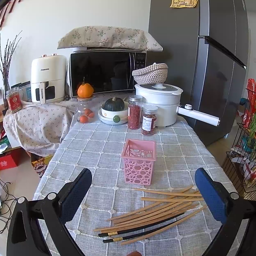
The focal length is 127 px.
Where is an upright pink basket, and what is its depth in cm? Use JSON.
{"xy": [139, 162], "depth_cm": 28.1}
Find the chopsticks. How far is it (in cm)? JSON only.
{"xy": [154, 211], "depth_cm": 25.2}
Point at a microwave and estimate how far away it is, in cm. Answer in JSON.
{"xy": [107, 71], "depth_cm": 62.0}
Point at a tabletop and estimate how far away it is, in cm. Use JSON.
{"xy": [107, 139], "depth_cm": 48.7}
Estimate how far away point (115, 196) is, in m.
0.283
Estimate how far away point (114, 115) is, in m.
0.549
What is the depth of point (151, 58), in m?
0.909
